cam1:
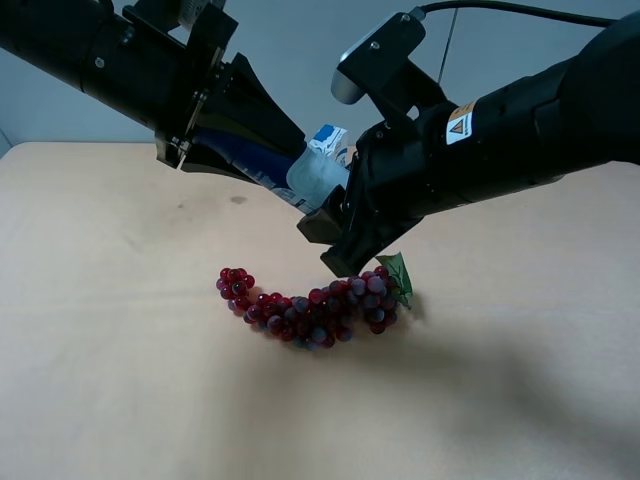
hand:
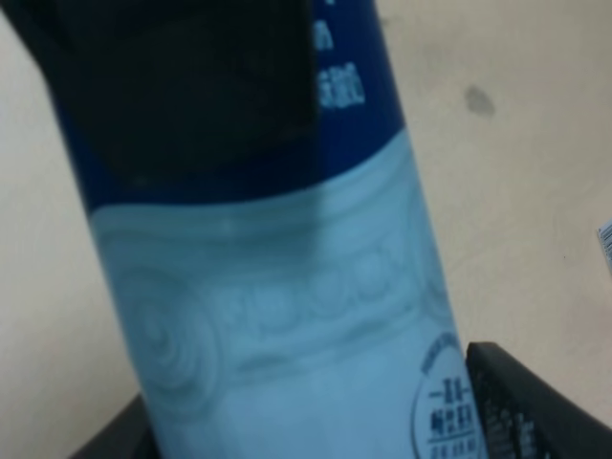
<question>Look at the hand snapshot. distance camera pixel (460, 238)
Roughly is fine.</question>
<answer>35 cm</answer>
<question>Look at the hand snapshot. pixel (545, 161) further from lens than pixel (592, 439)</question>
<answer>yes</answer>
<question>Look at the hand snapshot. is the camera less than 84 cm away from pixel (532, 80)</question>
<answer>yes</answer>
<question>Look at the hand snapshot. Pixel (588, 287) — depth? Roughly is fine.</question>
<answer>35 cm</answer>
